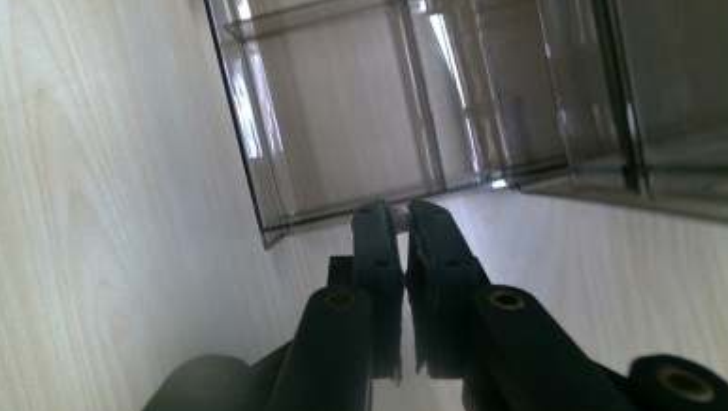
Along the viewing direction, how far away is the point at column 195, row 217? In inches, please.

6.6 in.

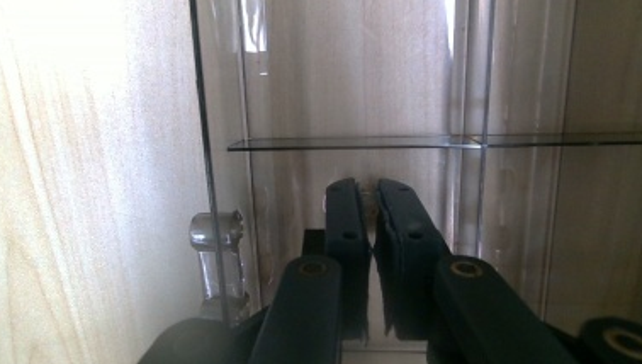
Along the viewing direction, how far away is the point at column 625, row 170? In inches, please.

4.1 in.

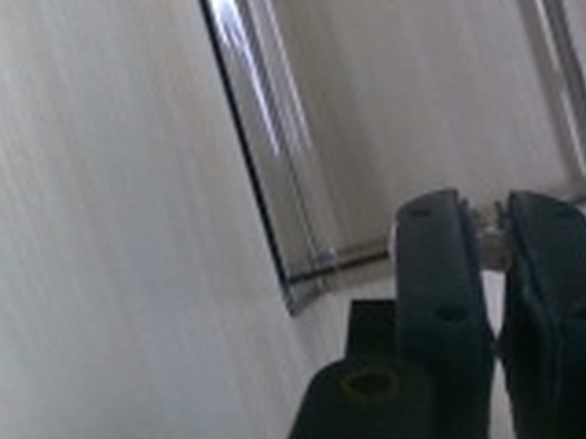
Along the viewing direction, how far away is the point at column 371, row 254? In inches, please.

7.0 in.

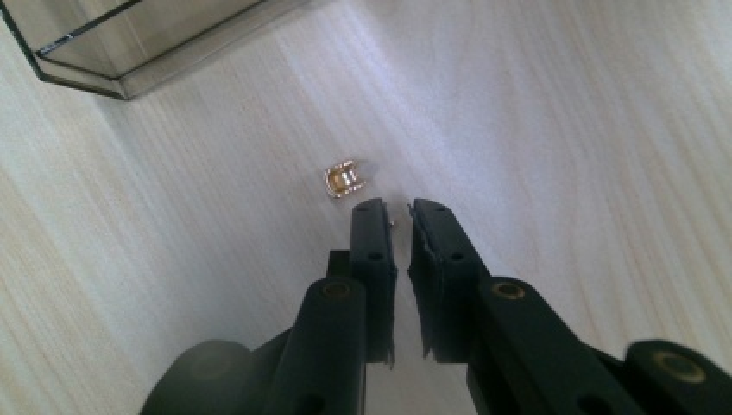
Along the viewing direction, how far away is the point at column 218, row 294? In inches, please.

4.8 in.

